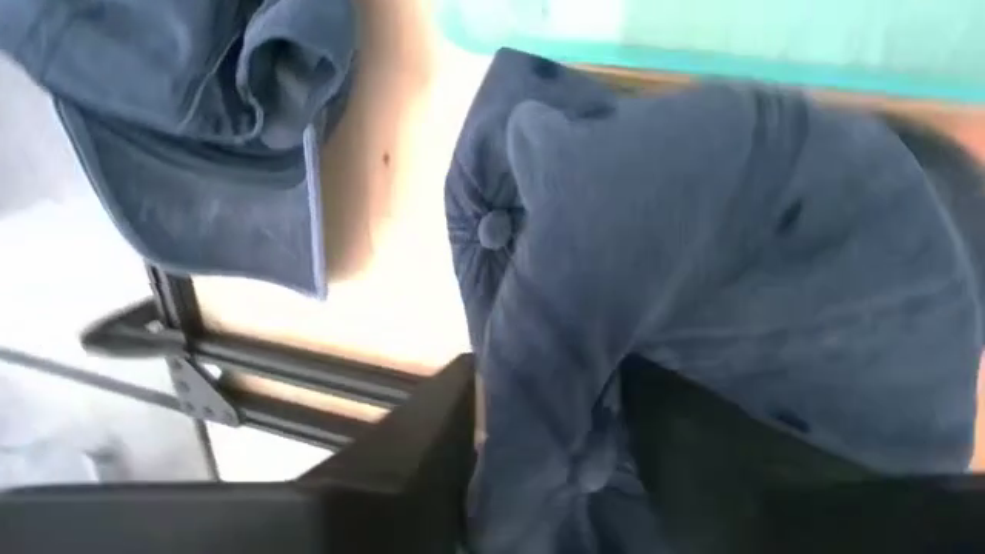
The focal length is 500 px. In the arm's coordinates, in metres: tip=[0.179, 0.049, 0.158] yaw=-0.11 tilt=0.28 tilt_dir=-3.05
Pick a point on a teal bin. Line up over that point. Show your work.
Teal bin: pixel (887, 46)
Spot straight below the gripper: (542, 369)
Error right in the image: about 0.109 m
Error up in the image: about 0.069 m
Image right, in the arm's axes = (cos(yaw), sin(yaw)) = (cos(-0.11), sin(-0.11)) = (0.994, -0.110)
Image up, in the arm's axes = (-sin(yaw), cos(yaw)) = (0.110, 0.994)
Move = error right * image right + error up * image up = 0.109 * (0.994, -0.110) + 0.069 * (0.110, 0.994) = (0.116, 0.057) m
New position = tip + move = (0.179, 0.049) + (0.116, 0.057) = (0.295, 0.106) m
Distance to move = sqrt(0.116^2 + 0.057^2) = 0.129 m
Already lined up (within 0.02 m)? 0.129 >= 0.02, so no
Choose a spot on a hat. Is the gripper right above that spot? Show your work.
Hat: pixel (196, 85)
Spot straight below the gripper: (542, 369)
Error right in the image: about -0.200 m
Error up in the image: about 0.055 m
Image right, in the arm's axes = (cos(yaw), sin(yaw)) = (cos(-0.11), sin(-0.11)) = (0.994, -0.110)
Image up, in the arm's axes = (-sin(yaw), cos(yaw)) = (0.110, 0.994)
Move = error right * image right + error up * image up = -0.200 * (0.994, -0.110) + 0.055 * (0.110, 0.994) = (-0.193, 0.077) m
New position = tip + move = (0.179, 0.049) + (-0.193, 0.077) = (-0.014, 0.126) m
Distance to move = sqrt((-0.193)^2 + 0.077^2) = 0.208 m
Lined up (within 0.02 m)? 0.208 >= 0.02, so no
